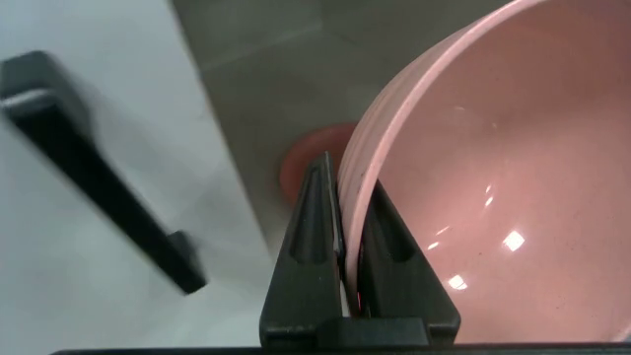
**The spot at pixel (118, 316) is it farther from camera than the spot at pixel (133, 38)?**
Yes

**How far do you reckon the spot at pixel (543, 213) is from the spot at pixel (172, 313) (cm)? Roughly is fine.**
22 cm

**closest to cam between the spot at pixel (461, 270) and the spot at pixel (135, 34)?**
The spot at pixel (135, 34)

**What's the camera's distance to the spot at pixel (419, 220) (cm)? Roughly is fine.**
15 cm

**Based on this photo, what's the distance between the spot at pixel (118, 316) and the spot at pixel (419, 220) (cm)? Roughly is fine.**
17 cm

**What is the distance between the camera and the spot at pixel (172, 313) (cm)? Roughly is fine.**
21 cm

